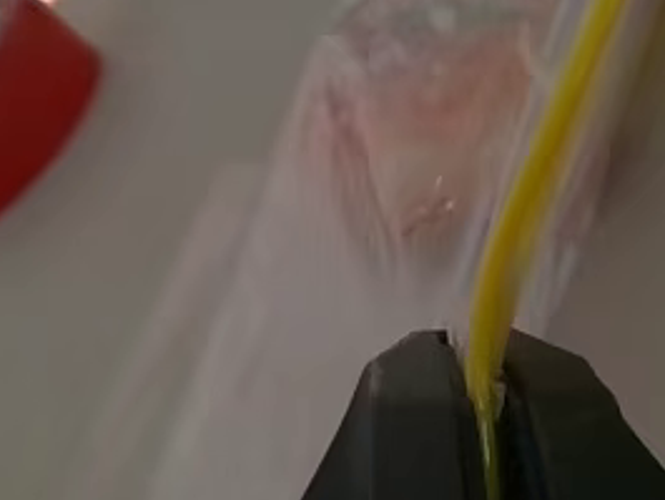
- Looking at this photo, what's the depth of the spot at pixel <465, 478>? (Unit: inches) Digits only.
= 2.7
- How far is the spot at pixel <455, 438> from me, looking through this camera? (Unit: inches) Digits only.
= 2.9
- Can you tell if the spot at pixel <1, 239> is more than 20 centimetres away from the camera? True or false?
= True.
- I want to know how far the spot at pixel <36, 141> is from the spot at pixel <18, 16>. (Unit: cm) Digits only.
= 5.3
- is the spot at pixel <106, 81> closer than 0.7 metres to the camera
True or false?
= True.
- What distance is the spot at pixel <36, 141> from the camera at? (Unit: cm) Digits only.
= 41.1
